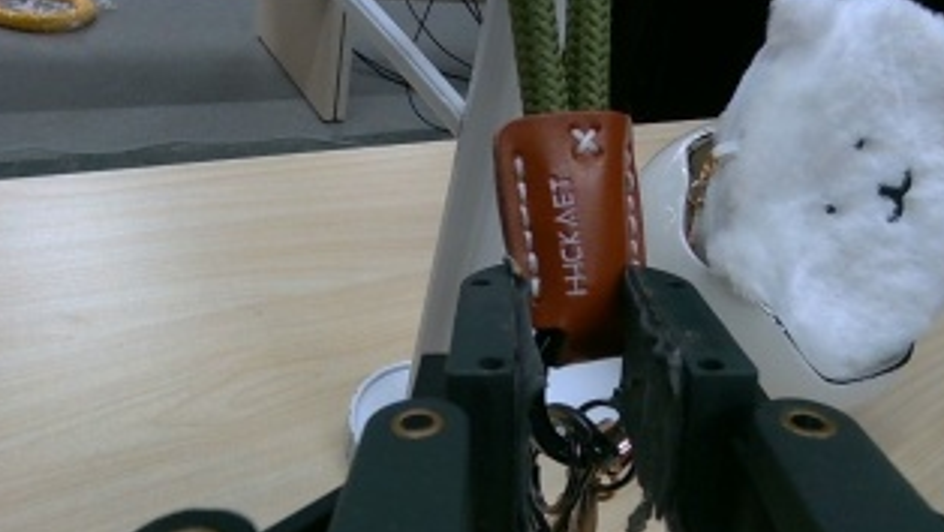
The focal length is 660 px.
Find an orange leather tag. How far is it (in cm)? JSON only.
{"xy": [569, 211], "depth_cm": 9.2}
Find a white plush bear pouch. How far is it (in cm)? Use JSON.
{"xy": [858, 136], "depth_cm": 24.1}
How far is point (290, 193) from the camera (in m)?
0.36
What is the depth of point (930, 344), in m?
0.41
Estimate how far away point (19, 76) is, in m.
1.51
